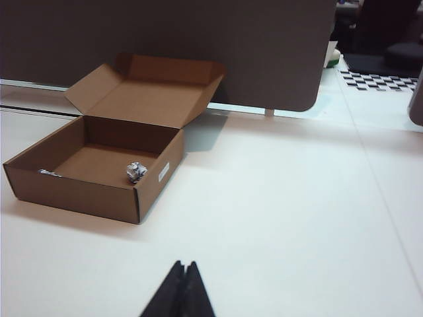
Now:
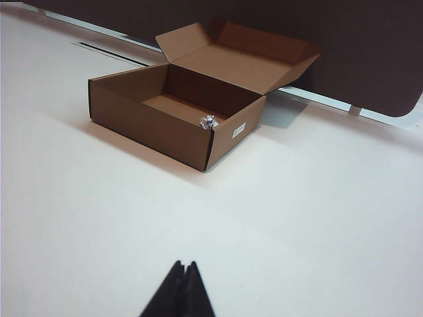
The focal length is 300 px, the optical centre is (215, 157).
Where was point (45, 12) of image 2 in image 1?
out of view
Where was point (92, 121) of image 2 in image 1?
[19, 200]
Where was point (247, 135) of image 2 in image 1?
[175, 170]
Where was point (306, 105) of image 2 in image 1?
[226, 117]
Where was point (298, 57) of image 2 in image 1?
[207, 78]
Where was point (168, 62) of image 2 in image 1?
[83, 114]
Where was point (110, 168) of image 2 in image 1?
[47, 248]
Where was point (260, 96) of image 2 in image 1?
[178, 130]
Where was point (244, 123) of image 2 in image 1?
[167, 164]
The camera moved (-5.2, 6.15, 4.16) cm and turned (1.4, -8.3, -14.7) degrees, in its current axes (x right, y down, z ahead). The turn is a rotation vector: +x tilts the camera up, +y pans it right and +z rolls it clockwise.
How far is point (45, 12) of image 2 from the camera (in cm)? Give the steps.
In image 1: out of view, so can't triangulate
Estimated depth: about 98.1 cm
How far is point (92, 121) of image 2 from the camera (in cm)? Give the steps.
In image 1: (19, 200)
Lens distortion: small
With the camera's turn undone = (19, 200) rotated by (-1.4, 8.3, 14.7) degrees = (70, 162)
Shift in y = 162 - 121 = 41 px
Pixels from centre = 162 - 157 = 5 px
Depth = (focal length * move down - pixels from centre * move ahead) / shift = (300 * 6.15 - 5 * 4.16) / 41 = (1845 - 20.8) / 41 = 1824.2 / 41 = 44.5 cm
